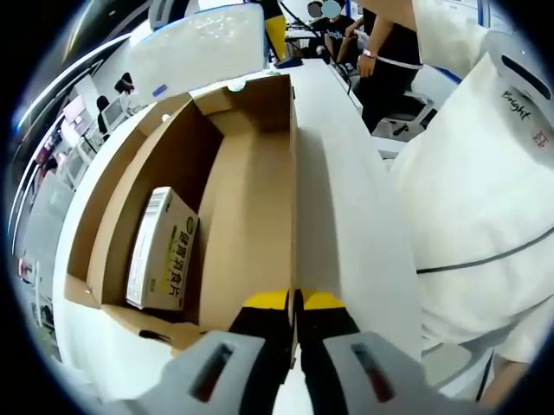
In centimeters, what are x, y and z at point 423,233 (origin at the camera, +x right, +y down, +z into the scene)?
(16.3, 2.8, 17.3)

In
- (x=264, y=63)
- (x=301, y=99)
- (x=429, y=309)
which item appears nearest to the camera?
(x=264, y=63)

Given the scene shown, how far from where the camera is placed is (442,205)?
6.31 inches

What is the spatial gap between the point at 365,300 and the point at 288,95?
10.78 inches

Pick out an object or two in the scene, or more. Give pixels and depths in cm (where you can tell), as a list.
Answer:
- tissue pack (201,47)
- white coat (472,173)
- small printed carton (161,251): 13.9 cm
- open cardboard shoe box (251,199): 21.9 cm

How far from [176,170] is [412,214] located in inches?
12.12

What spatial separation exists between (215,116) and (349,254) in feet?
0.905

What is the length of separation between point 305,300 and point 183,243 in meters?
0.149

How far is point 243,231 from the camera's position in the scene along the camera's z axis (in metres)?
0.198

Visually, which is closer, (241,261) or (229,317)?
(229,317)

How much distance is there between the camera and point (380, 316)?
13.9 cm

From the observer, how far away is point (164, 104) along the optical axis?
0.711ft

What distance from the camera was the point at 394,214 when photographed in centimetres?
19.3

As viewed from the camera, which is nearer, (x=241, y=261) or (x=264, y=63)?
(x=264, y=63)

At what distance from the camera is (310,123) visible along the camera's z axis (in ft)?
0.970

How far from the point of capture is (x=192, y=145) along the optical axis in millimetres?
230

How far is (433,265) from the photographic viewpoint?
150 mm

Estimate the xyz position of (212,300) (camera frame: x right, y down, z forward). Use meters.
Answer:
(-0.077, 0.093, 0.162)
